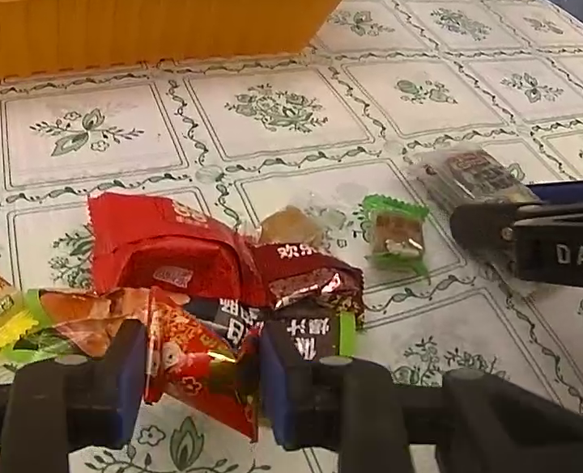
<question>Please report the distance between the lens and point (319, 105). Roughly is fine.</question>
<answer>33 centimeters</answer>
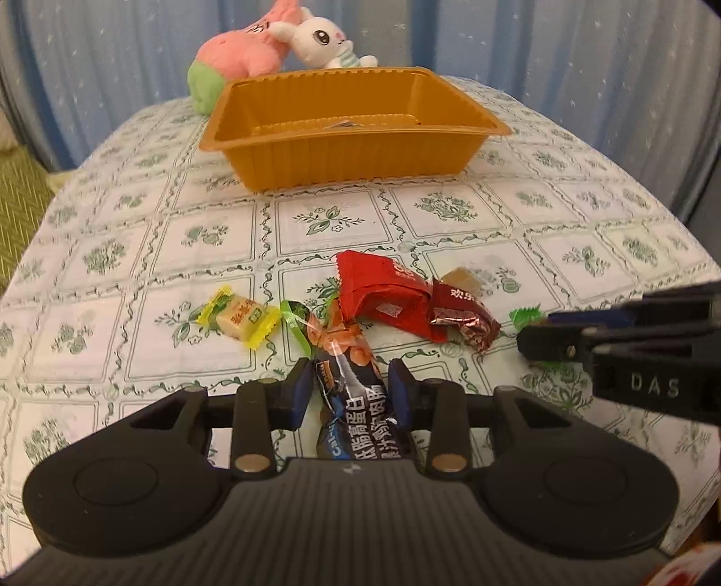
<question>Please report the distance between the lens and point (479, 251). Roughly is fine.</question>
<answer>24 centimeters</answer>
